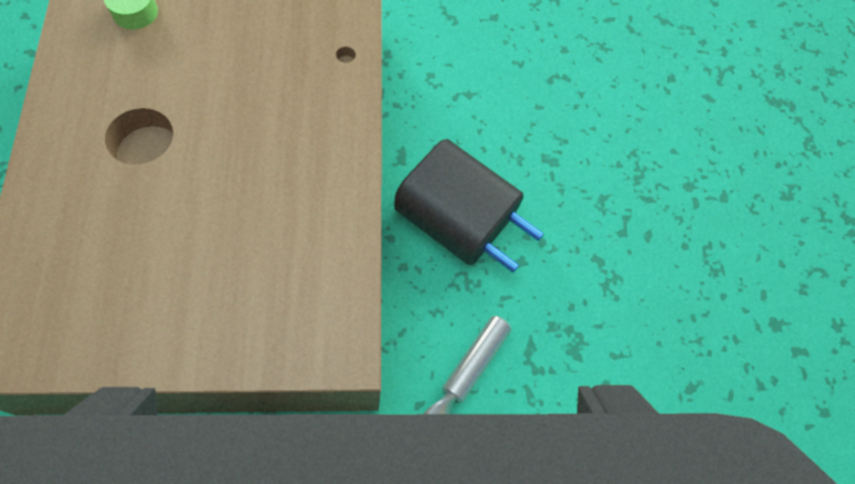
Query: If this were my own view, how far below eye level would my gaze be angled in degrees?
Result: 67 deg.
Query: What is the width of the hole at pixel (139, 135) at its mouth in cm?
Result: 2.5 cm.
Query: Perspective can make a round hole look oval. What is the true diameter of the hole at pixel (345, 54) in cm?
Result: 0.9 cm.
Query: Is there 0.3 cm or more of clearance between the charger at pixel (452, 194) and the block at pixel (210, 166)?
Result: Yes.
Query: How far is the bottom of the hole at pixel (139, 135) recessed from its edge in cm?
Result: 1.3 cm.
